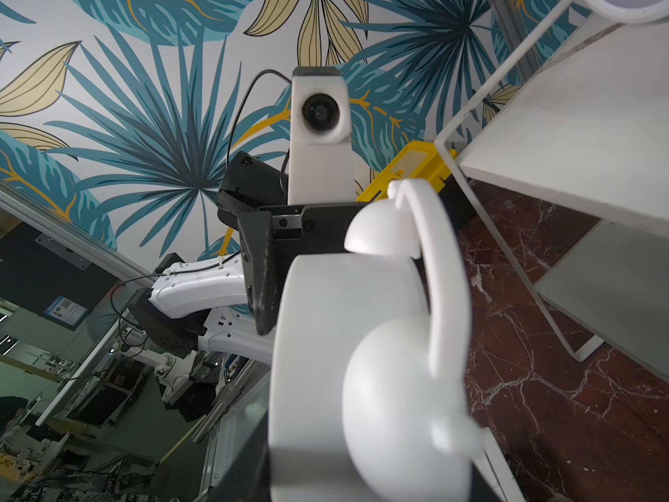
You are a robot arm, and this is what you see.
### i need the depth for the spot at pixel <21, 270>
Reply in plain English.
Estimated at 69.1 cm.

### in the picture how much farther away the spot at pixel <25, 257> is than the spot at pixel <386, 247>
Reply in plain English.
The spot at pixel <25, 257> is 60.4 cm farther back.

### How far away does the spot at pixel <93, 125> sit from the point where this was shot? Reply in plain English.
56.9 cm from the camera.

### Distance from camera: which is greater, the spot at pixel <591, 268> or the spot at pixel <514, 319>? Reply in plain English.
The spot at pixel <514, 319>, I'd say.

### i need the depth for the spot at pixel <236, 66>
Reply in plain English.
Roughly 57.2 cm from the viewpoint.

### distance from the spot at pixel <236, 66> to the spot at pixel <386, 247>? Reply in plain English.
It's about 62.8 cm.

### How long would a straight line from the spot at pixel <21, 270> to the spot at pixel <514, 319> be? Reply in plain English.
Just about 104.1 cm.

